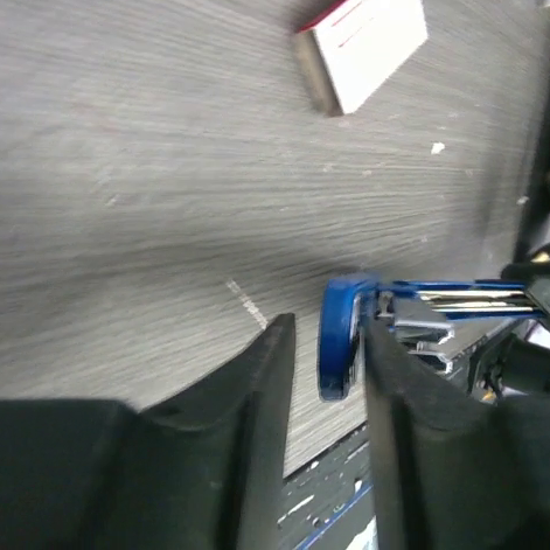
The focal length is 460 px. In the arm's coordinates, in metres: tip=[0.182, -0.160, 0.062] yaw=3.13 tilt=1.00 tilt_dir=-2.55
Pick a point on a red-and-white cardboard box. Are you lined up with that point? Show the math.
Red-and-white cardboard box: pixel (353, 47)
Going straight down, the gripper lands at: (217, 280)
Offset right in the picture ≈ 0.063 m
Offset up in the picture ≈ 0.087 m
Picture right, in the arm's axes = (cos(yaw), sin(yaw)) = (cos(3.13), sin(3.13)) = (-1.000, 0.012)
Picture up, in the arm's axes = (-sin(yaw), cos(yaw)) = (-0.012, -1.000)
Move = offset right * picture right + offset up * picture up = 0.063 * (-1.000, 0.012) + 0.087 * (-0.012, -1.000) = (-0.064, -0.086) m
New position = tip + move = (0.182, -0.160) + (-0.064, -0.086) = (0.118, -0.246) m
Distance to move = sqrt((-0.064)^2 + (-0.086)^2) = 0.107 m
Lined up (within 0.02 m)? 0.107 >= 0.02, so no
